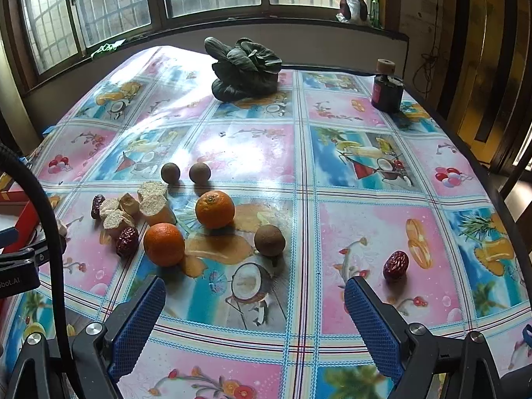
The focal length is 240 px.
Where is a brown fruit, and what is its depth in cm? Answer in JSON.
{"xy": [269, 238], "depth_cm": 17.7}
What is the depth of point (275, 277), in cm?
17.7
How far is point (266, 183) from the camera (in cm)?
24.3
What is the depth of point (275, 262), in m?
0.185
